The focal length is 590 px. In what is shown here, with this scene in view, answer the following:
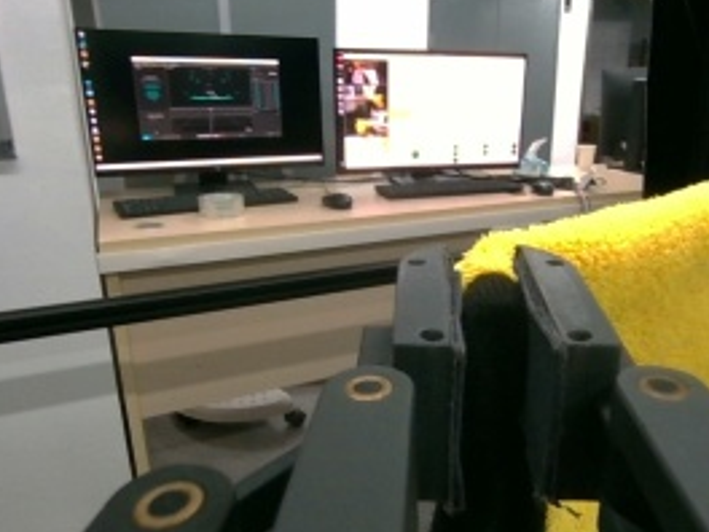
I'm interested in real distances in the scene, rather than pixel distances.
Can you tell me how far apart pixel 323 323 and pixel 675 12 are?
110.5 cm

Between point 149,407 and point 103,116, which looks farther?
point 103,116

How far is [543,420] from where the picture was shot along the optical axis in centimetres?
7.9

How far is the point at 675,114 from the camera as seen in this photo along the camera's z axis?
1.319m

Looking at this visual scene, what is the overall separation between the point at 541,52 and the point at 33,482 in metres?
5.103

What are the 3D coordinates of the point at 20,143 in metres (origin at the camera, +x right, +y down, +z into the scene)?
(-0.593, -0.219, 1.114)

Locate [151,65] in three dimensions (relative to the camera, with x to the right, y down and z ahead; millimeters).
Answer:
(-510, -511, 1549)

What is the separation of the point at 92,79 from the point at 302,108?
530mm

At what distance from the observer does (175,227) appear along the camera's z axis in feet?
4.365

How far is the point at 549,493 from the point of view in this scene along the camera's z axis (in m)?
0.078

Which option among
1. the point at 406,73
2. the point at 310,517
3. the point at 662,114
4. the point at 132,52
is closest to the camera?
the point at 310,517

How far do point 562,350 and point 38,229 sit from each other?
125.0 cm

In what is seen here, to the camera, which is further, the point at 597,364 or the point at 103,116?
the point at 103,116

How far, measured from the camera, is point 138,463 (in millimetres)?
1370

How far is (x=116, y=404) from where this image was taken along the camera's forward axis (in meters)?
1.308

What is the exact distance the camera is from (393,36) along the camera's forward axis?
4.526 metres

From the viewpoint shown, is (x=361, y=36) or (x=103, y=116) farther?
(x=361, y=36)

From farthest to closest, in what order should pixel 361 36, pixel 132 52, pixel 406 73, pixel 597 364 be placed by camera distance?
1. pixel 361 36
2. pixel 406 73
3. pixel 132 52
4. pixel 597 364

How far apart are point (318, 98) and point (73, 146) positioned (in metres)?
0.753

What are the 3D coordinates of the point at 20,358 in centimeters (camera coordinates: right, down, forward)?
(-64.4, 18.0, 121.3)

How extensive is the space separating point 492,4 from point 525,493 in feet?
17.601

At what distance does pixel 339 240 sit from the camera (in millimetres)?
1385

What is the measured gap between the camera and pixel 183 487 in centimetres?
6.0
